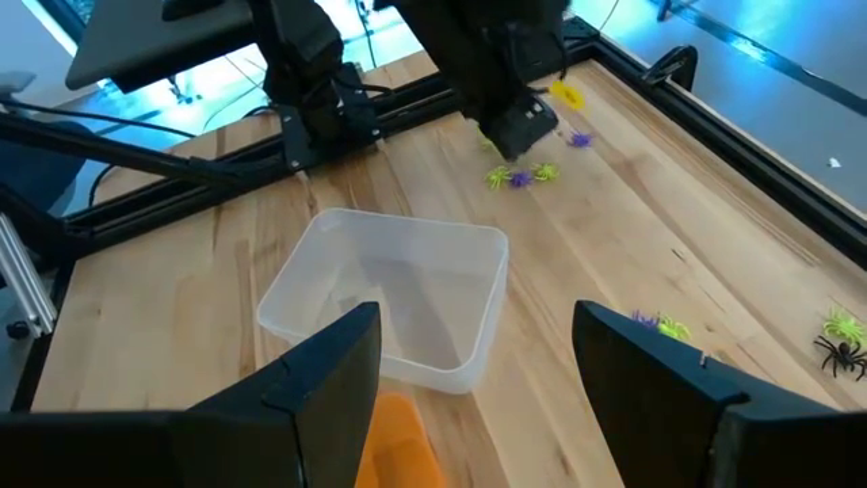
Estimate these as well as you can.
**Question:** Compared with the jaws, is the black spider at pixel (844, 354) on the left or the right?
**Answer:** right

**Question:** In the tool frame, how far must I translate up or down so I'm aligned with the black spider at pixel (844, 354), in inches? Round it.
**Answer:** 5 down

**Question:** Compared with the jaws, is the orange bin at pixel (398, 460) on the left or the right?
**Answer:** left

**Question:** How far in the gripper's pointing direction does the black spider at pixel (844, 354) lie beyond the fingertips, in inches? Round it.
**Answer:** 6

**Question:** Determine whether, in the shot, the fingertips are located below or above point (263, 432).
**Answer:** above

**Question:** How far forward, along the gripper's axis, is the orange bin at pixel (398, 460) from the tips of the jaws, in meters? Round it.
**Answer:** 0.15

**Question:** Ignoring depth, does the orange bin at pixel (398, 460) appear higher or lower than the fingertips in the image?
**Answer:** lower

